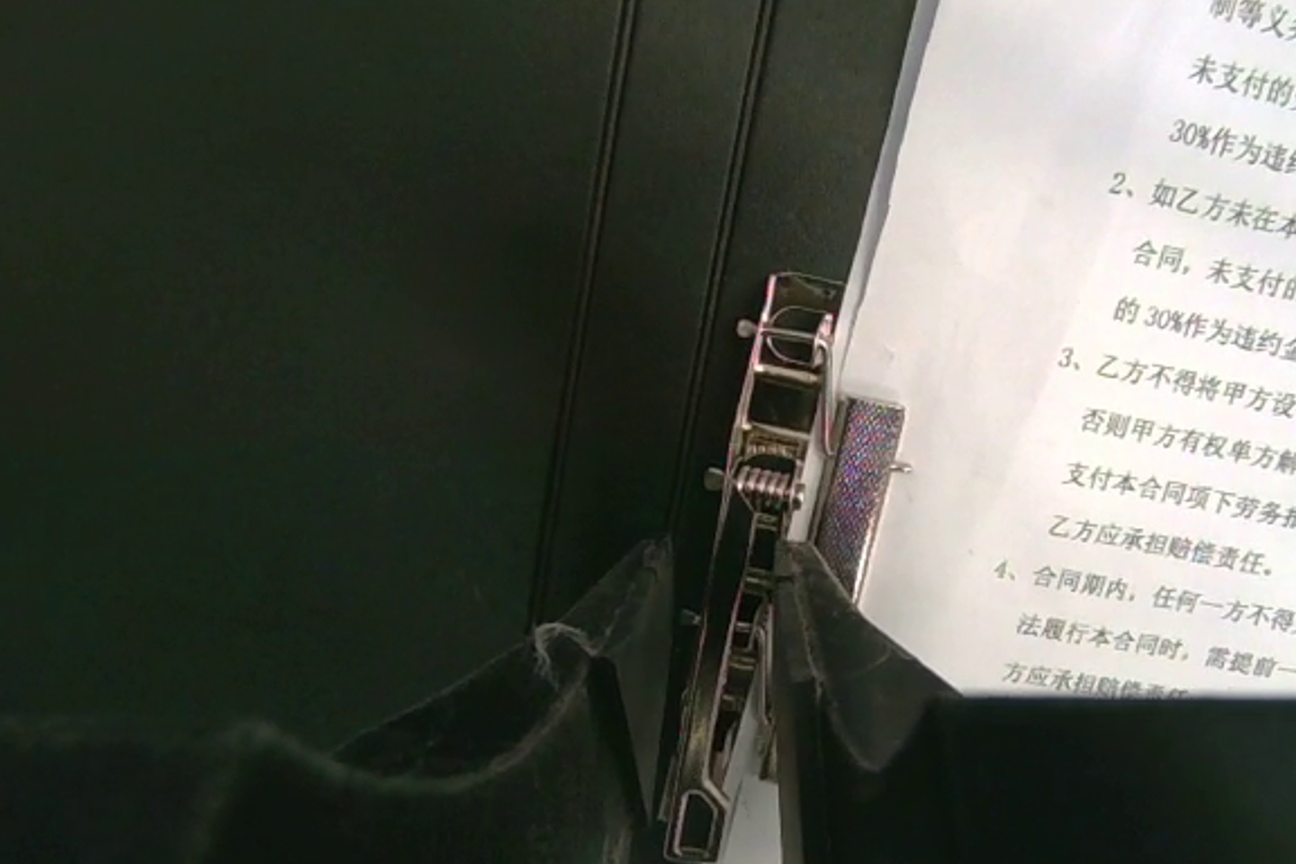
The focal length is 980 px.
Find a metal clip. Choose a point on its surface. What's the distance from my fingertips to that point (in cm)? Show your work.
Where the fingertips would meet: pixel (715, 564), depth ~ 14.9 cm
Metal clip: pixel (788, 372), depth ~ 14.9 cm
Forward = object depth - fingertip depth = 14.9 - 14.9 = 0.0 cm
Right of the fingertips ~ 1.1 cm
Down from the fingertips ~ -2.9 cm
Straight-line distance = sqrt(forward**2 + right**2 + down**2) = sqrt(0.0**2 + 1.1**2 + (-2.9)**2) = 3.1 cm
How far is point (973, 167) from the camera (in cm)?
14.3
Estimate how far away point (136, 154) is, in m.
0.142
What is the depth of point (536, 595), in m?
0.161
